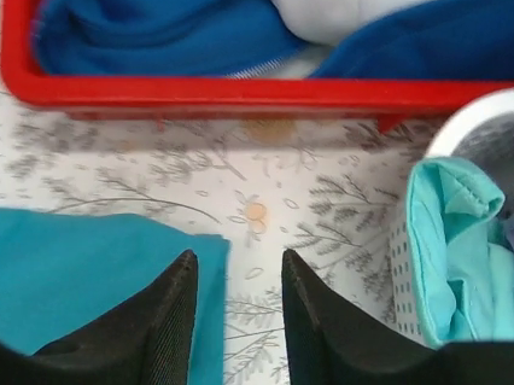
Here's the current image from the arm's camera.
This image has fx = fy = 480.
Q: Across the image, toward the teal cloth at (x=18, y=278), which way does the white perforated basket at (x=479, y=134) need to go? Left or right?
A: left
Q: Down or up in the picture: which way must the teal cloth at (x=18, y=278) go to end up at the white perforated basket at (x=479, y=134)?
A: up
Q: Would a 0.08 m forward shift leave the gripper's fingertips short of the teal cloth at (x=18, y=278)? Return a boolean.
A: false
